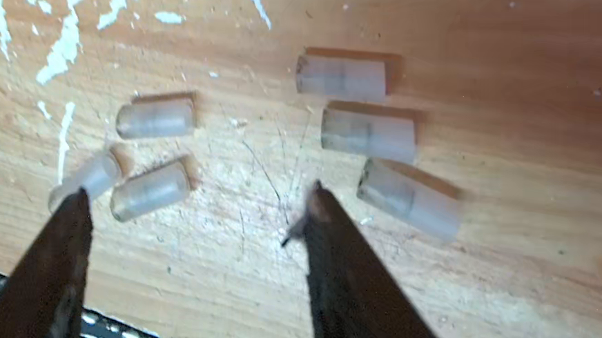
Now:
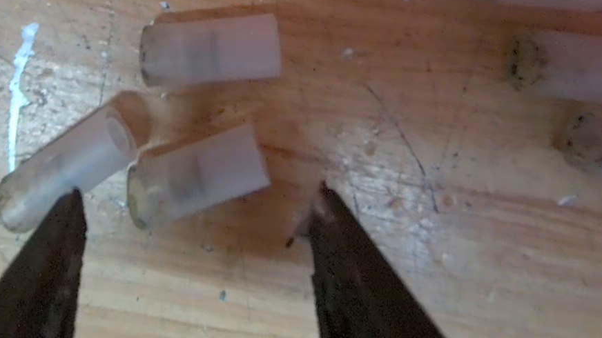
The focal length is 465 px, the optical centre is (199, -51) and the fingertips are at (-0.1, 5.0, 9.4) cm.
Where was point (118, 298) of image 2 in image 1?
[112, 267]
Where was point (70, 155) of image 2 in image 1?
[84, 177]
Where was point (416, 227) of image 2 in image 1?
[276, 234]
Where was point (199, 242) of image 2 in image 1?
[155, 236]
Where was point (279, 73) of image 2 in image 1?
[190, 133]
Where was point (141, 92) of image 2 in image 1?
[124, 143]
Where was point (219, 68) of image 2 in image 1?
[157, 130]
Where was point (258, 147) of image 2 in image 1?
[185, 178]
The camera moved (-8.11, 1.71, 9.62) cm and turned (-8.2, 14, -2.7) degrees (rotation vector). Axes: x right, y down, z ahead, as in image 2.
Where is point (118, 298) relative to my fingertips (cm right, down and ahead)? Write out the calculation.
Match in image 1: (112, 267)
Lens distortion: small
Corrected for the turn = (112, 267) rotated by (8.2, -14, 2.7) degrees = (-15, 191)
Shift in x = -15 - 118 = -133 px
Pixels from centre = -15 - 199 = -214 px
Depth = (focal length * move right - pixels from centre * move ahead) / shift = (465 * (-8.11) - (-214) * 9.62) / (-133) = (-3771.15 - (-2058.68)) / (-133) = -1712.47 / (-133) = 12.9 cm
Right of the camera ≈ -2.2 cm
Down from the camera ≈ 9.1 cm
From the fingertips = (right, down, depth) - fingertips = (-2.2, 9.1, 12.9) - (-0.1, 5.0, 9.4) = (-2.1, 4.1, 3.5) cm
Is that point where the fingertips would close? no
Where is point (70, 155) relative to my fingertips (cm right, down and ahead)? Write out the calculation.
Match in image 1: (84, 177)
Lens distortion: small
Corrected for the turn = (84, 177) rotated by (8.2, -14, 2.7) degrees = (-46, 108)
Shift in x = -46 - 70 = -116 px
Pixels from centre = -46 - 199 = -245 px
Depth = (focal length * move right - pixels from centre * move ahead) / shift = (465 * (-8.11) - (-245) * 9.62) / (-116) = (-3771.15 - (-2356.9)) / (-116) = -1414.25 / (-116) = 12.2 cm
Right of the camera ≈ -3.4 cm
Down from the camera ≈ 5.1 cm
From the fingertips = (right, down, depth) - fingertips = (-3.4, 5.1, 12.2) - (-0.1, 5.0, 9.4) = (-3.3, 0.1, 2.8) cm
Is that point where the fingertips would close? no
